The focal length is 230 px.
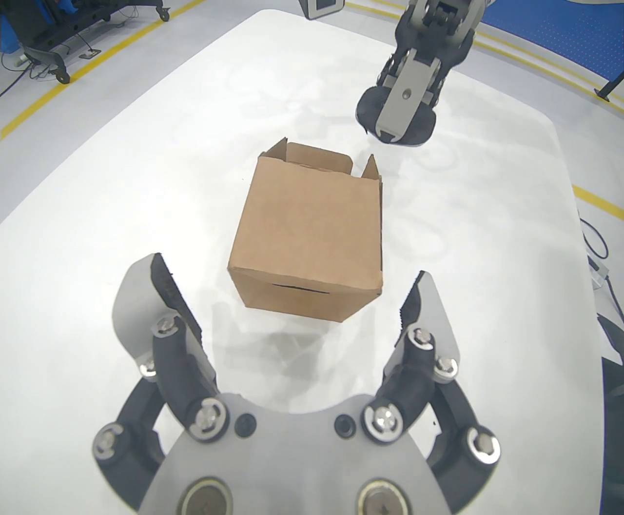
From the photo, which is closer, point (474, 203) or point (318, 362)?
point (318, 362)

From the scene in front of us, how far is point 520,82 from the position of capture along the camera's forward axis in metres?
1.66

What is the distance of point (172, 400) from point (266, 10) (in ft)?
2.11

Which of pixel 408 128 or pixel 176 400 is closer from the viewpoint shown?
pixel 176 400

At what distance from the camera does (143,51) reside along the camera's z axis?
4.735 feet

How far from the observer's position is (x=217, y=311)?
0.18m

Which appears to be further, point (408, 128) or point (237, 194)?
point (237, 194)

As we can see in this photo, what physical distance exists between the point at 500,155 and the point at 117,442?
47.2 cm

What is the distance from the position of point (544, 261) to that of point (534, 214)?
6.8 centimetres

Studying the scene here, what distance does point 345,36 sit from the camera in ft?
1.34

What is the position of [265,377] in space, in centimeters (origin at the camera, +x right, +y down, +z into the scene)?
(-2.4, 8.4, 16.7)

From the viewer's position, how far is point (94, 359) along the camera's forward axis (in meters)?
0.16

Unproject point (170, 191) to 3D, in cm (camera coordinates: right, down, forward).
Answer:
(-12.7, -6.9, 22.8)

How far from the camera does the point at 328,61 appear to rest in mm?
363

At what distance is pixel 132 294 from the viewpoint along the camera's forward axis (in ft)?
0.27

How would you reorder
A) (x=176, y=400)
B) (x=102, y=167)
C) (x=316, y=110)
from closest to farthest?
(x=176, y=400) < (x=102, y=167) < (x=316, y=110)

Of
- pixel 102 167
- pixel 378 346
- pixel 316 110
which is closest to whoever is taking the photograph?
pixel 378 346

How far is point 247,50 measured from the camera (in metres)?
0.35

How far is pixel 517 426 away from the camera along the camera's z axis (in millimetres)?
171

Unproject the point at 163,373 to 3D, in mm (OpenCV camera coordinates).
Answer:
(-42, 35, 70)

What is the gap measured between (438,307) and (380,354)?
0.10 m

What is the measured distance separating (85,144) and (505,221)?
1.602ft

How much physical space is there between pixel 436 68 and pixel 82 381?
0.31m
